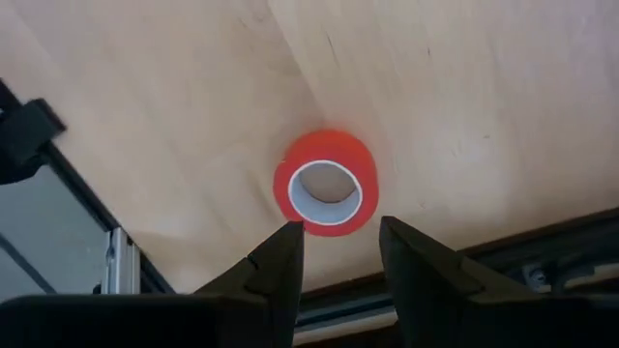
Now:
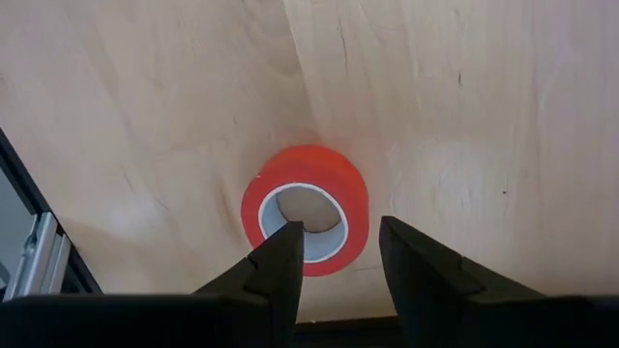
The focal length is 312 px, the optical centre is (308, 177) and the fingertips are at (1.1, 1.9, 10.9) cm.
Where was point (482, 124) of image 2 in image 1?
[455, 86]
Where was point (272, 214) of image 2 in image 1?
[299, 190]
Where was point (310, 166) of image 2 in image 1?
[323, 146]
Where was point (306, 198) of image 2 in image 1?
[324, 172]
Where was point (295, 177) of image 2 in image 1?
[312, 157]
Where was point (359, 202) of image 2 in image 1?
[368, 169]
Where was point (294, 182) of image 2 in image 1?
[312, 161]
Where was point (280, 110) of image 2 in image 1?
[291, 105]
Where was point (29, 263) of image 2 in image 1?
[112, 271]
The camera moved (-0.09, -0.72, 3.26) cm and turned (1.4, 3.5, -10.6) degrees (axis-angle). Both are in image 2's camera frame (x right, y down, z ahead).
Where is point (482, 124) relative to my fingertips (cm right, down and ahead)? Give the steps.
Same point in image 1: (455, 86)
Lens distortion: small
Corrected for the turn = (455, 86) rotated by (-1.4, -3.5, 10.6) degrees = (445, 122)
Disparity in x = 445 - 482 = -37 px
Pixels from centre = 445 - 308 = 137 px
Depth = (focal length * move right - pixels from centre * move ahead) / disparity = (312 * (-0.09) - 137 * 3.26) / (-37) = (-28.08 - 446.62) / (-37) = -474.7 / (-37) = 12.8 cm
Right of the camera = (x - centre x) * depth / focal length = (482 - 308) * 12.8 / 312 = 7.1 cm
Down from the camera = (y - centre y) * depth / focal length = (124 - 177) * 12.8 / 312 = -2.2 cm
From the fingertips = (right, down, depth) - fingertips = (7.1, -2.2, 12.8) - (1.1, 1.9, 10.9) = (6.0, -4.1, 1.9) cm
Between the fingers? no
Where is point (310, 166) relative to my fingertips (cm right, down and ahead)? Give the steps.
Same point in image 1: (323, 146)
Lens distortion: small
Corrected for the turn = (323, 146) rotated by (-1.4, -3.5, 10.6) degrees = (309, 155)
Disparity in y = 155 - 166 = -11 px
Pixels from centre = 155 - 177 = -22 px
Depth = (focal length * move down - pixels from centre * move ahead) / disparity = (312 * (-0.72) - (-22) * 3.26) / (-11) = (-224.64 - (-71.72)) / (-11) = -152.92 / (-11) = 13.9 cm
Right of the camera = (x - centre x) * depth / focal length = (310 - 308) * 13.9 / 312 = 0.1 cm
Down from the camera = (y - centre y) * depth / focal length = (166 - 177) * 13.9 / 312 = -0.5 cm
From the fingertips = (right, down, depth) - fingertips = (0.1, -0.5, 13.9) - (1.1, 1.9, 10.9) = (-1.0, -2.4, 3.0) cm
Between the fingers? no
